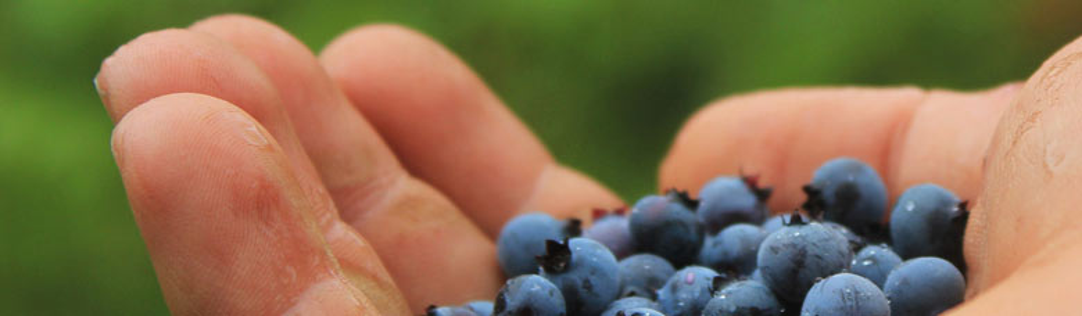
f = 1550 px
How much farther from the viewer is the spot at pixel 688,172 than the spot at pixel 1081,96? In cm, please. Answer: 8.5
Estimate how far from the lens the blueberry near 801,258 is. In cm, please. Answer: 17.8
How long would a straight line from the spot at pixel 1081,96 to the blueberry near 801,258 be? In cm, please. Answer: 3.6
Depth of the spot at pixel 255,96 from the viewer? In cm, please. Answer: 18.0
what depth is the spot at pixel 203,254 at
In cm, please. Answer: 16.4
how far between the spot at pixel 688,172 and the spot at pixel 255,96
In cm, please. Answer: 8.7
